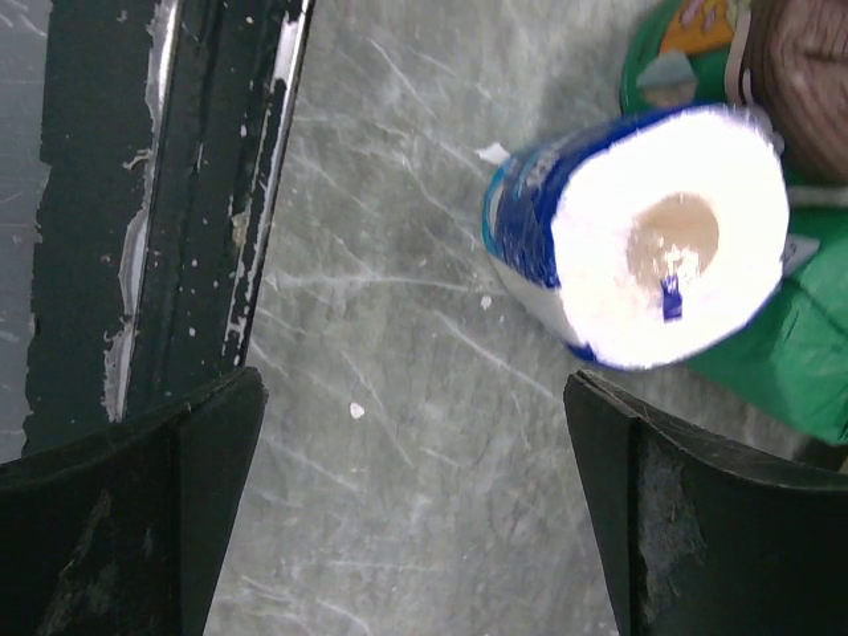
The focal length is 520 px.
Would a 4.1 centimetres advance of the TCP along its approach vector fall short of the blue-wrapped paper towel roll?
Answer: Yes
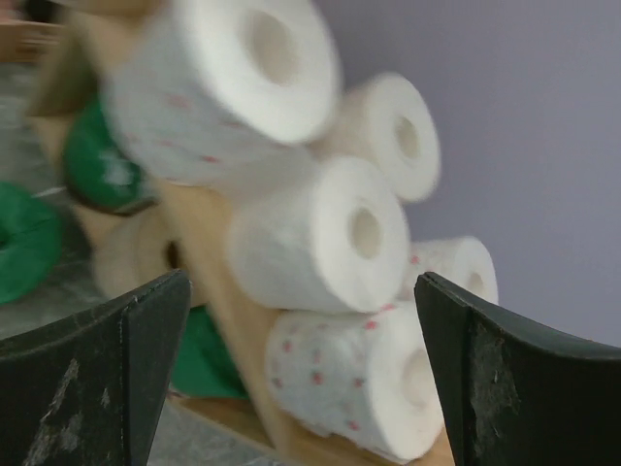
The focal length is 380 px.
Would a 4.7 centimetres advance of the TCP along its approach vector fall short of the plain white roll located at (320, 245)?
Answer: Yes
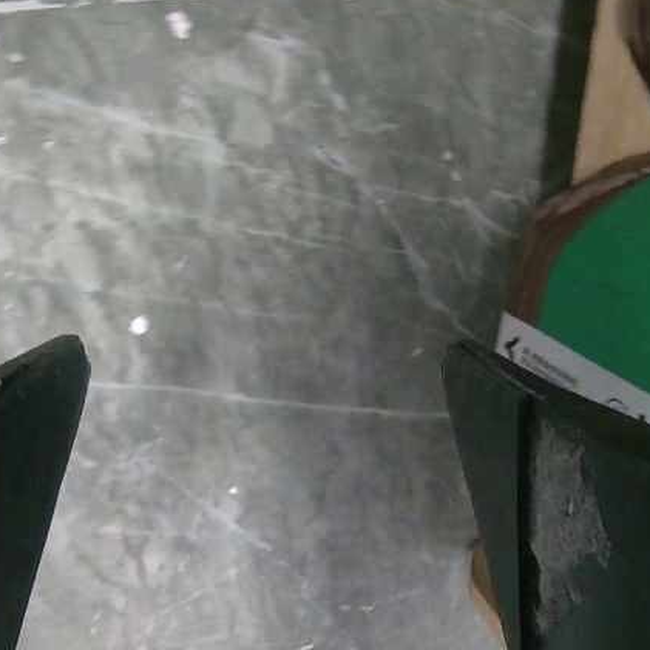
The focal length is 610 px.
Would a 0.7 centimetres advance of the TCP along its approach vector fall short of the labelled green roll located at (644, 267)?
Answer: Yes
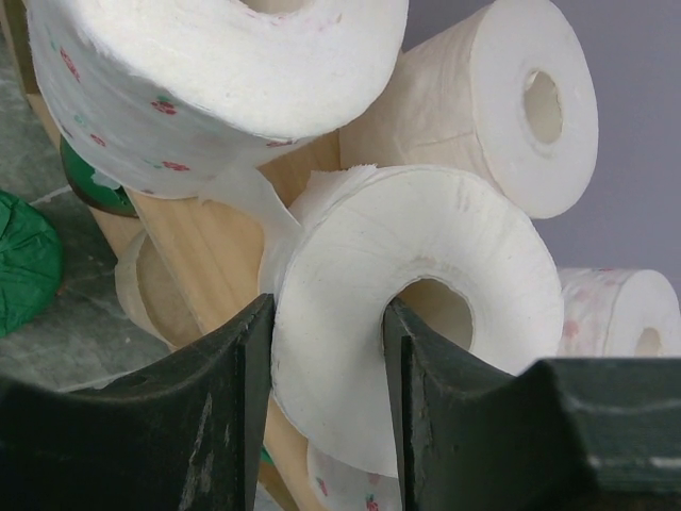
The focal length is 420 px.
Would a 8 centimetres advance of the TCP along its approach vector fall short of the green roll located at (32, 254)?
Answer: Yes
